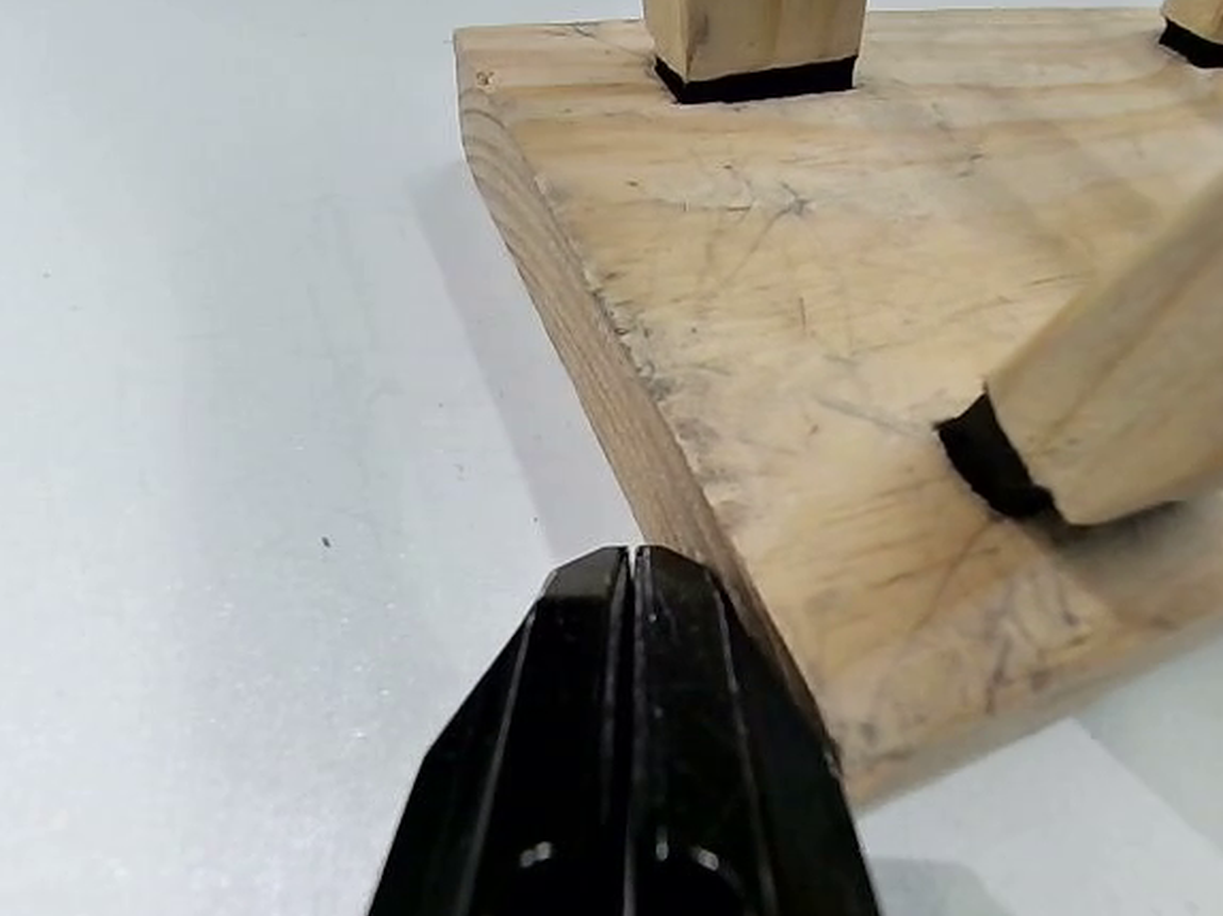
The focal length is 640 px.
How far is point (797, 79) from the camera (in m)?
0.146
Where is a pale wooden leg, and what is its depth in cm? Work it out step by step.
Pixel: (729, 43)
Endpoints: (657, 45), (859, 45)
Size in the image = 859 − 657 = 202 px
Physical size ≈ 4.6 cm
Distance from the camera = focal length × physical size / size in the image = 640 × 4.6 / 202 = 14.6 cm
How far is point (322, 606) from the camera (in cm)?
10.9
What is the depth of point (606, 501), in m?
0.125
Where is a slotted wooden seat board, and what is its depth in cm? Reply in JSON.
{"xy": [778, 286], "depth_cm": 10.9}
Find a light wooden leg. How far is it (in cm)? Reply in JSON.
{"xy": [1217, 26], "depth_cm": 19.7}
